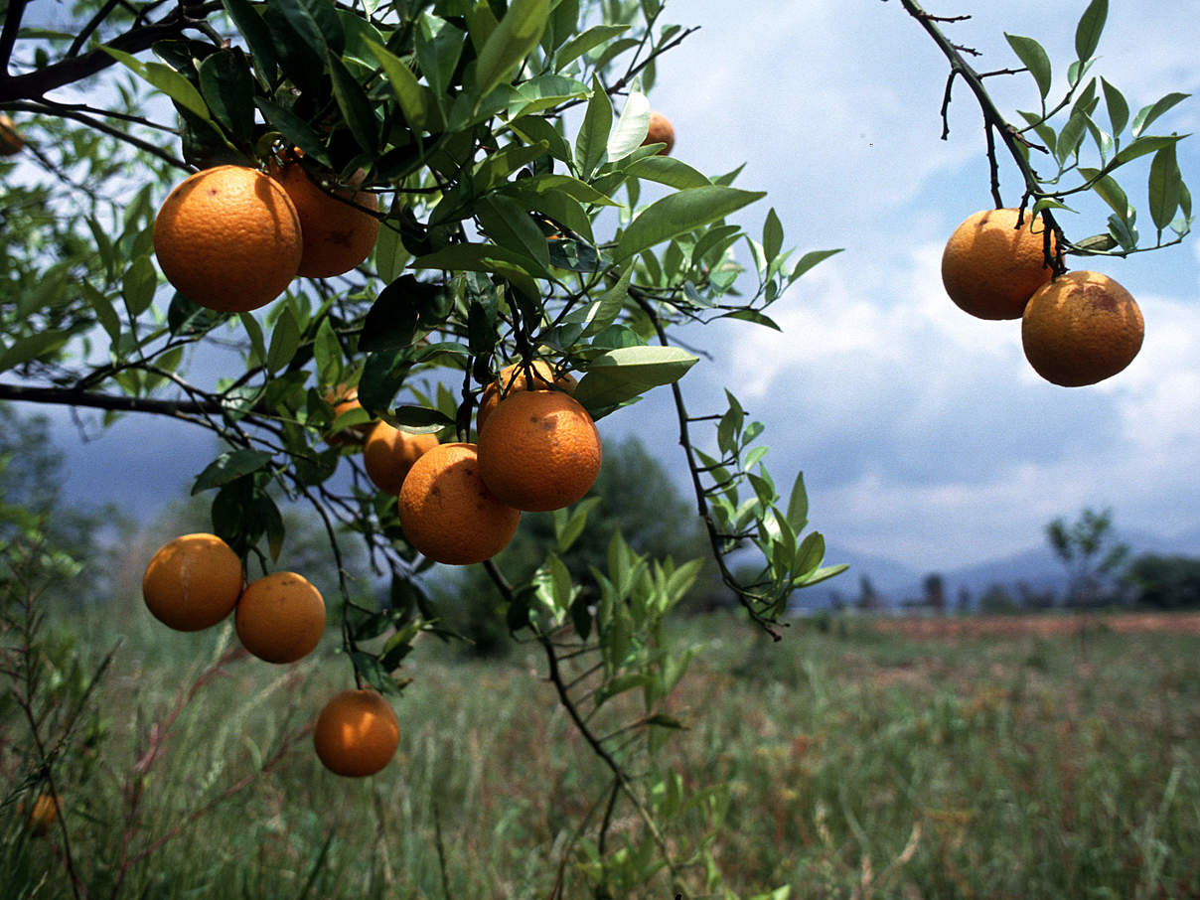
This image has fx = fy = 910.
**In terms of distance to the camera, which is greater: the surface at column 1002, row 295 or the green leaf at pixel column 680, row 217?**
The surface at column 1002, row 295 is more distant.

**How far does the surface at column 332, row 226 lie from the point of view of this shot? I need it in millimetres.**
Around 520 mm.

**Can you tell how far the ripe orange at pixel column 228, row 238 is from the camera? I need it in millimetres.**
Looks like 462 mm.

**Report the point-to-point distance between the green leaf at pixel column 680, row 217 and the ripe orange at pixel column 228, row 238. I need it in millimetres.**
It comes to 231 mm.

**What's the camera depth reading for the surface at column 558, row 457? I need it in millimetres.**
Roughly 470 mm from the viewpoint.

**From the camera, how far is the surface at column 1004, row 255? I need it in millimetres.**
I'd say 636 mm.

